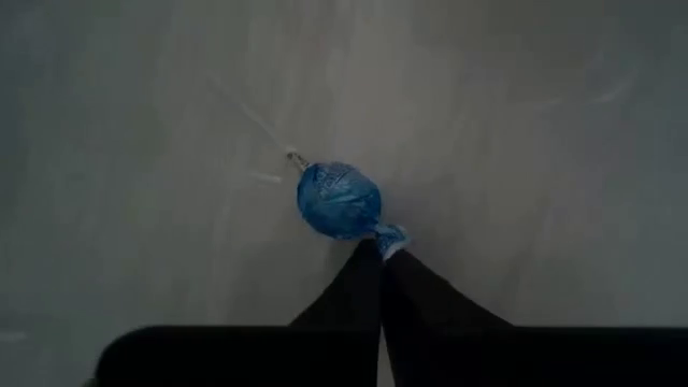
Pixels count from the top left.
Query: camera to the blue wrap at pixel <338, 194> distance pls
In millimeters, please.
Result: Close to 102 mm.
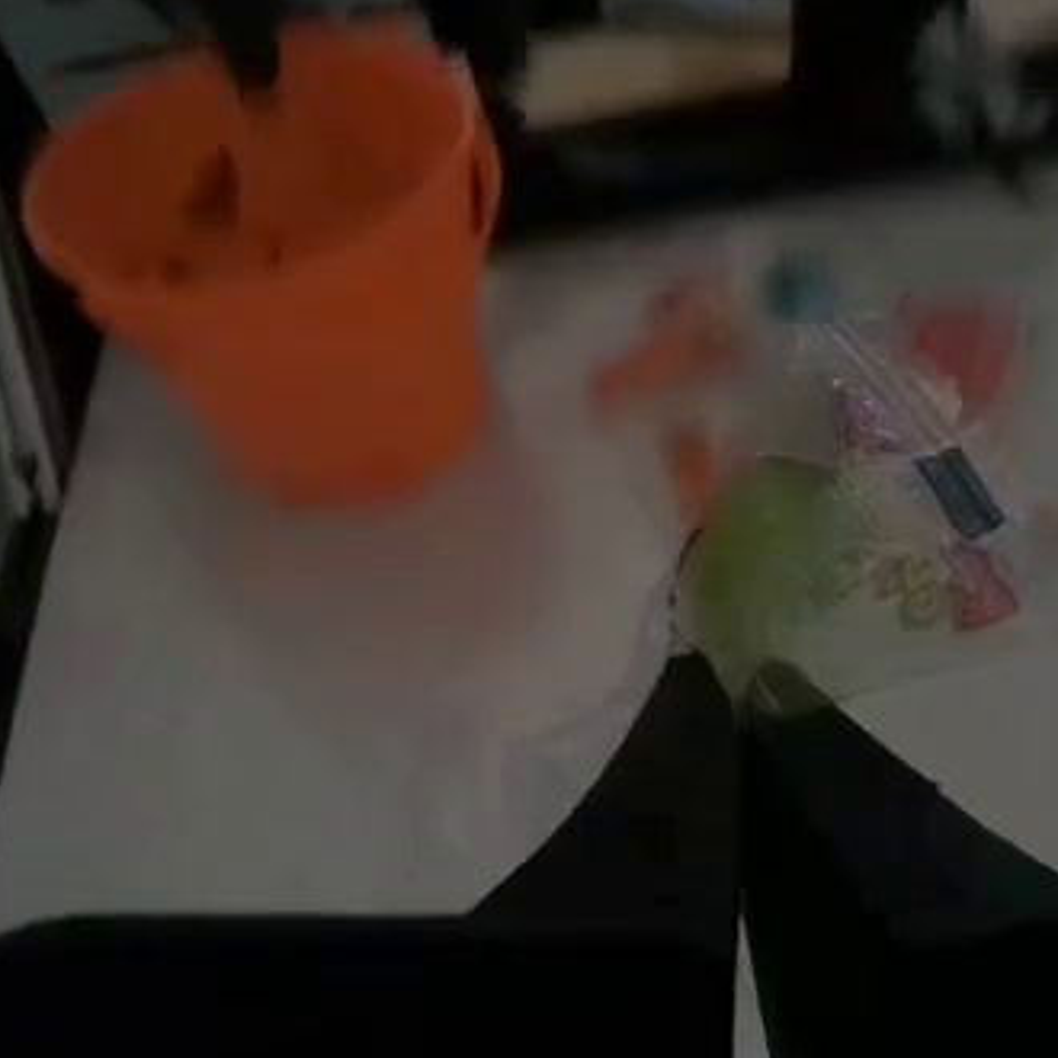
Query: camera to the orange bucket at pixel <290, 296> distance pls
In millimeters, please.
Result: Close to 300 mm.
